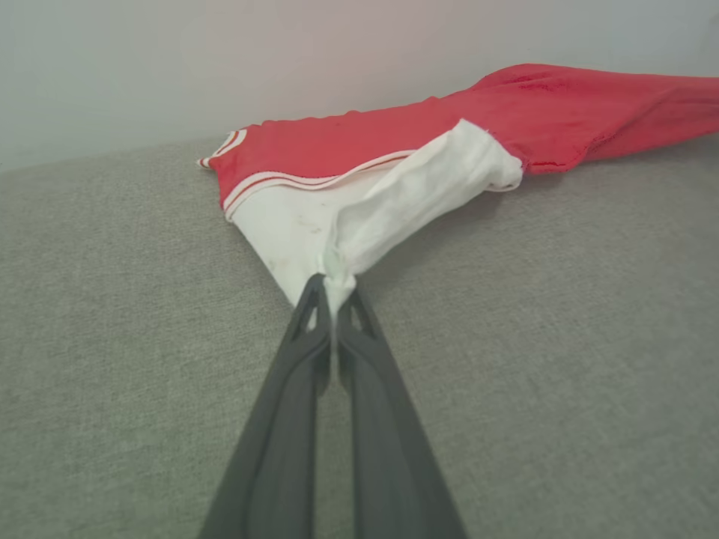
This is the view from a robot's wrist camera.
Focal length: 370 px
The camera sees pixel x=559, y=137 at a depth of 0.257 meters.
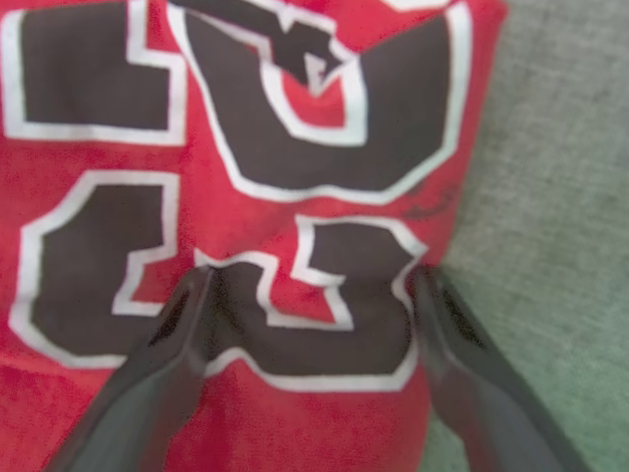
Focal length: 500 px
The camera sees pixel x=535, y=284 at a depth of 0.089 meters.
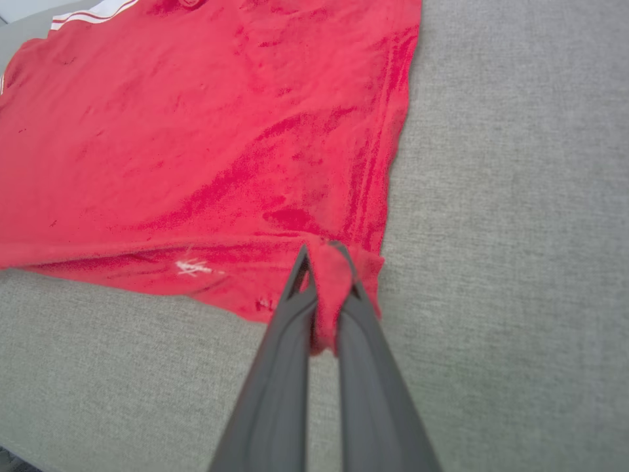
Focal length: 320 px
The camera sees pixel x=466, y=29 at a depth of 0.206 meters.
